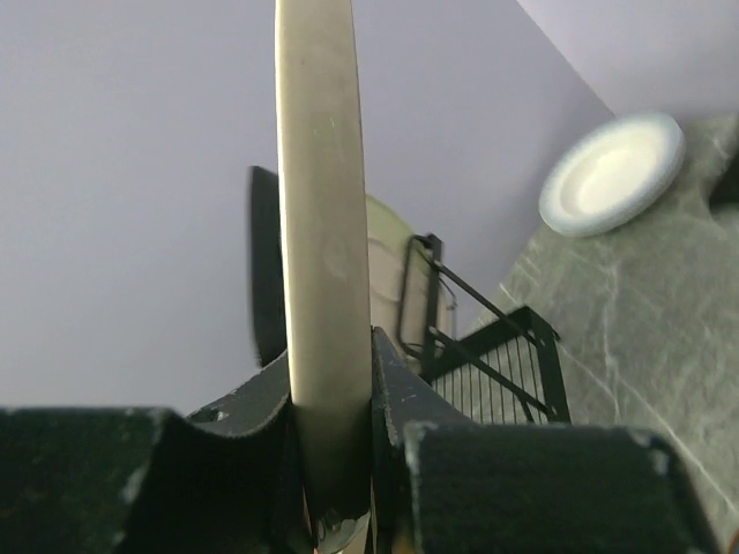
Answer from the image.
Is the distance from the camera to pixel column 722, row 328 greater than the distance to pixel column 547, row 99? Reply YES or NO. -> NO
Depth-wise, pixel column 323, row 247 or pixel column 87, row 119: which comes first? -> pixel column 323, row 247
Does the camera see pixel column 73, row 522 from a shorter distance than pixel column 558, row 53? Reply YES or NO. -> YES
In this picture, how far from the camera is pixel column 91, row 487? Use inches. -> 1.2 in
